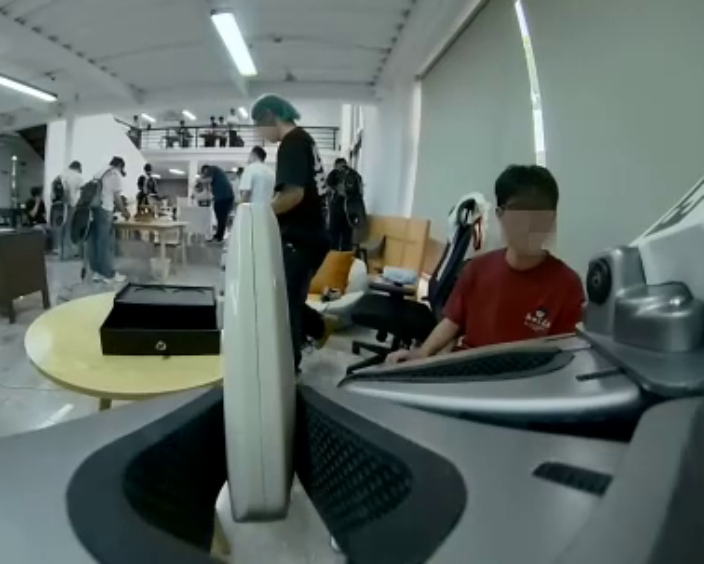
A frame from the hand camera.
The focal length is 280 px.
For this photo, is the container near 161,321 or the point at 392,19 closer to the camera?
The container near 161,321 is closer.
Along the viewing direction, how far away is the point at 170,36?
I'd estimate 202.3 cm.
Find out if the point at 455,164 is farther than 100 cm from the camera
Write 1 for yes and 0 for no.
1
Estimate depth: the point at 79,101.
270.8 cm from the camera.
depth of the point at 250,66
Looks like 250.4 cm.
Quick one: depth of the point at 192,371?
About 46.4 cm from the camera.
